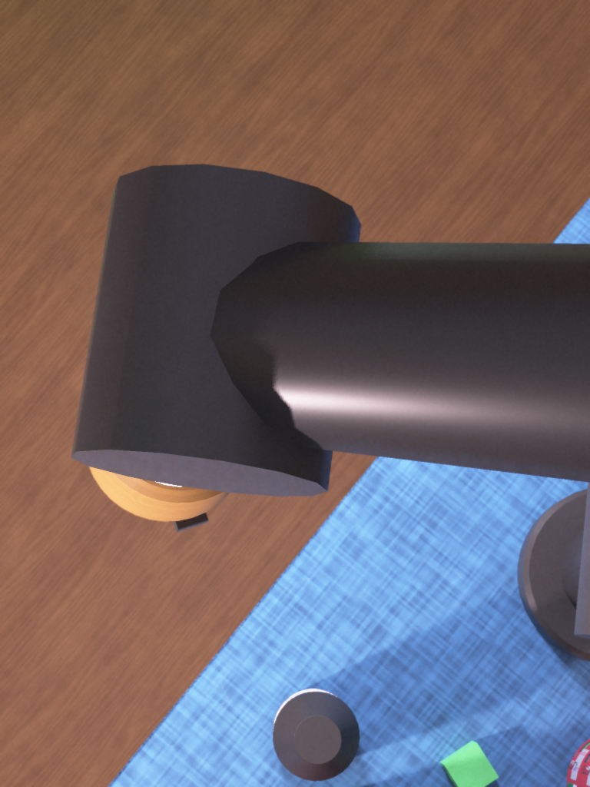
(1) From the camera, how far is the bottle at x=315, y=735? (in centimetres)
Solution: 93.2
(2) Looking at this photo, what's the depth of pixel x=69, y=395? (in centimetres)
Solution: 209.7
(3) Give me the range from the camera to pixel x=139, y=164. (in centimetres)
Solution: 216.0
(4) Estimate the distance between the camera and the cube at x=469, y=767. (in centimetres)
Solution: 105.9
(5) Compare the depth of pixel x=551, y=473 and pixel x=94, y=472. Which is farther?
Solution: pixel x=94, y=472
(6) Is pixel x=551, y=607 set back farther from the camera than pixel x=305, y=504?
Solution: no
